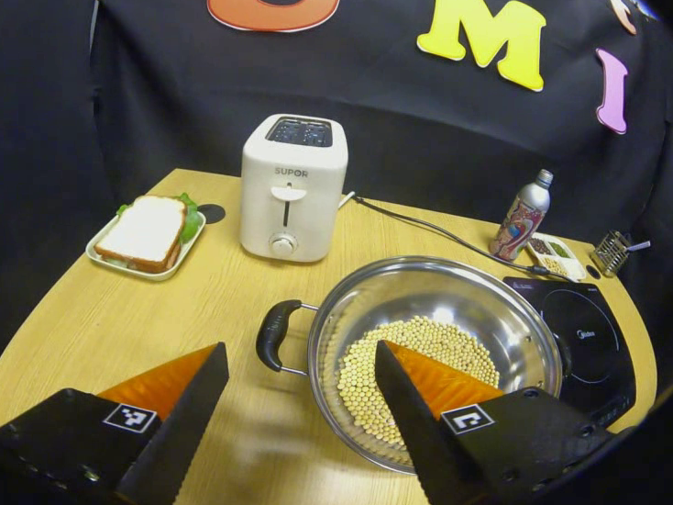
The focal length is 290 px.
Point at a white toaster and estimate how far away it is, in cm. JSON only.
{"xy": [297, 146], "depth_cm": 32.5}
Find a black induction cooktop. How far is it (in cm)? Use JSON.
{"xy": [550, 296], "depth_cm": 30.9}
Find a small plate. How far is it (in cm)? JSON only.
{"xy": [110, 263], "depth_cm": 29.1}
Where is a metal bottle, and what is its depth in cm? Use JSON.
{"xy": [529, 208], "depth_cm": 38.0}
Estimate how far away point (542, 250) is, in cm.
46.0
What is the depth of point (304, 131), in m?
0.383
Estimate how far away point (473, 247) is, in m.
0.465
